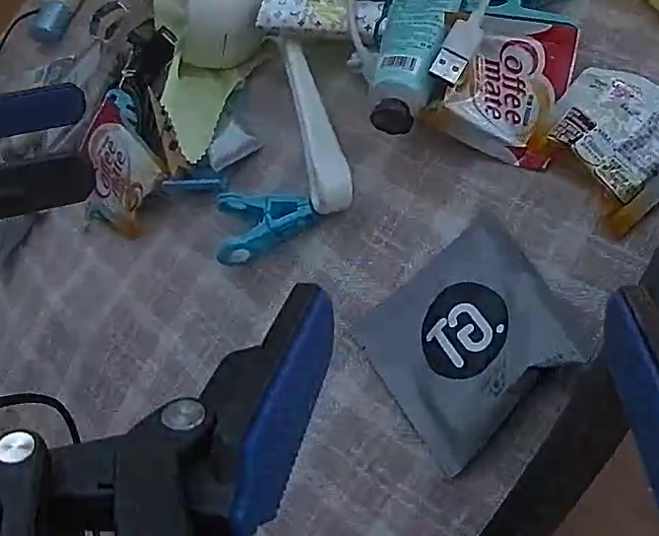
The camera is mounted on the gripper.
Where along the depth axis is the grey sachet near (466, 345), counting from the camera? (Unit: cm) A rough figure will do.
22 cm
Where along the depth axis is the spot at (455, 164), counting from the camera? (Unit: cm) A rough figure will do.
25 cm
Where along the depth axis is the spot at (455, 238), counting from the camera? (Unit: cm) A rough figure will do.
24 cm
Where along the depth axis is the spot at (439, 36), counting from the camera? (Unit: cm) A rough figure will do.
24 cm
Where along the depth axis is the spot at (173, 289), counting from the camera? (Unit: cm) A rough figure will do.
31 cm
Where along the depth axis is the spot at (563, 41), counting from the camera? (Unit: cm) A rough figure will do.
23 cm
Roughly how far is the spot at (522, 451) from the grey sachet near (466, 345) in the actual scene? (Unit: cm) A rough figure will do.
5 cm
What's the z-distance of the spot at (522, 451) from the camera? (Unit: cm) A rough figure will do.
21 cm
